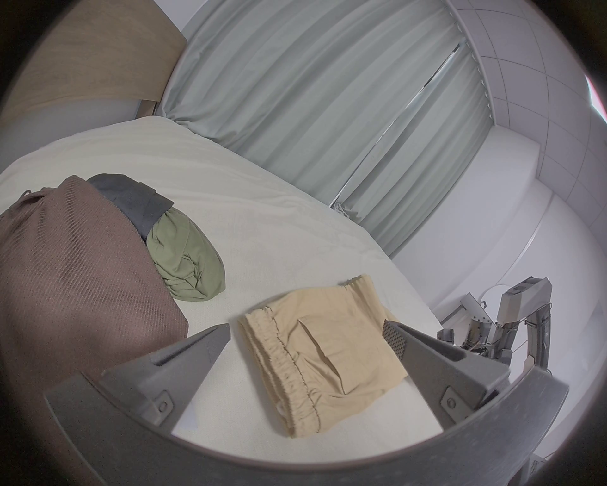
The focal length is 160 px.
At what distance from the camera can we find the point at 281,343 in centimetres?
18.4

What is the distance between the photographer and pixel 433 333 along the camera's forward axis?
602mm

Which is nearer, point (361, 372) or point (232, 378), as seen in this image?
point (232, 378)

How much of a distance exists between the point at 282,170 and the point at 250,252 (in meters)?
0.961

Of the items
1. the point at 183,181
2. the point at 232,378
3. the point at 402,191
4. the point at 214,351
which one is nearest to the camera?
the point at 214,351

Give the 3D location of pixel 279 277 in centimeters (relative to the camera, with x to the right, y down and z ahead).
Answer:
(-4.5, 6.6, 31.3)

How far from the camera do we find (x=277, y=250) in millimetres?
376

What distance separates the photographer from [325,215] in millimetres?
1010

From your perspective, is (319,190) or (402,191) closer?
(319,190)

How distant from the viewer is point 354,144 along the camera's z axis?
3.564 ft

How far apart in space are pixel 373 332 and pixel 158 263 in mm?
391

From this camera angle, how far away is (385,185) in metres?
1.374

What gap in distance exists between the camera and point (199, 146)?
607mm

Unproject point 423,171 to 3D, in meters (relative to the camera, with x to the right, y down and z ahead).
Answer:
(1.269, -0.751, 1.400)

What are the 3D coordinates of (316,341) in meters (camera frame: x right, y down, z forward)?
(0.019, 0.142, 0.215)

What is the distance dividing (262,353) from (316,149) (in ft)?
3.936

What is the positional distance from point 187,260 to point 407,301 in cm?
88.7

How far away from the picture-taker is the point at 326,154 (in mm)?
1101

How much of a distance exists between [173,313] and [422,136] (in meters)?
1.845

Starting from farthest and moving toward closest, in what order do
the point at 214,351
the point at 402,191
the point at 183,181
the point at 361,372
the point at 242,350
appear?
the point at 402,191
the point at 183,181
the point at 361,372
the point at 242,350
the point at 214,351

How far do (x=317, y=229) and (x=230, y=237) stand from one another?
42.5 cm

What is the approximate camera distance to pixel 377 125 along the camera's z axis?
3.314ft

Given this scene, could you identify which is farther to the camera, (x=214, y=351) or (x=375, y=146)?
(x=375, y=146)
